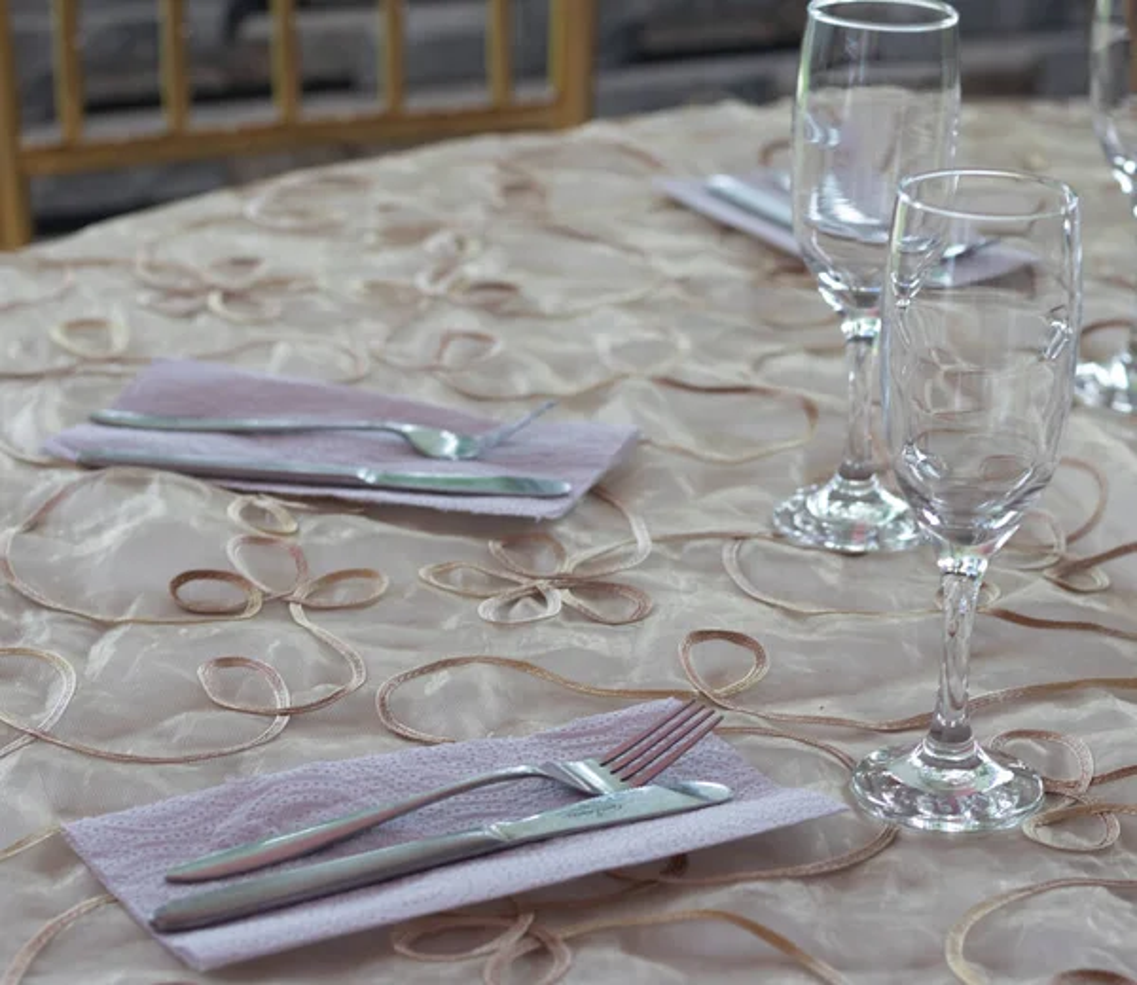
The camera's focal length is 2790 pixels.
Can the hand, opened 0.07 m, get around the empty glass seen at (973, 444)? (Y/N)
Y
How much does the empty glass seen at (973, 444) measure along its longest side? Answer in metres. Number only.
0.208
What depth does the camera see the empty glass seen at (973, 444) at? Answer in metres. Number only.
0.880
Now find how far the silver knife seen at (429, 857) is from the empty glass seen at (973, 444). Answer in metres. Number only.
0.214
